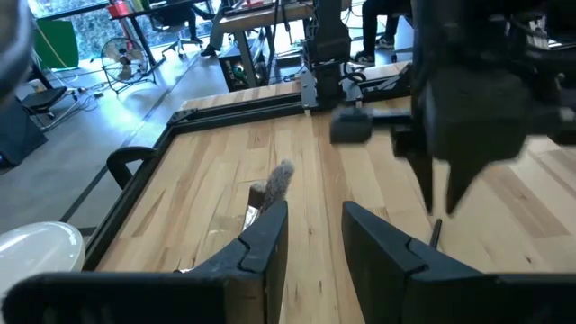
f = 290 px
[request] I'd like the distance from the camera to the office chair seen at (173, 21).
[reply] 353.0 cm
